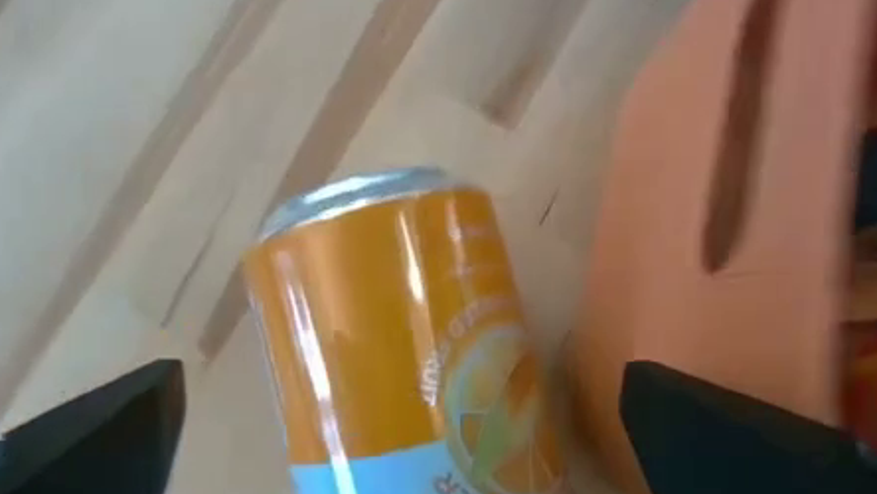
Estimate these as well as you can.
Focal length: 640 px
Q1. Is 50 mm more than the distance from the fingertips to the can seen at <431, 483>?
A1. yes

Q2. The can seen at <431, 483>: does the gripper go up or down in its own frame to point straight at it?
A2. down

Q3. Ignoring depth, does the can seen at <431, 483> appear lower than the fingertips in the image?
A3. yes

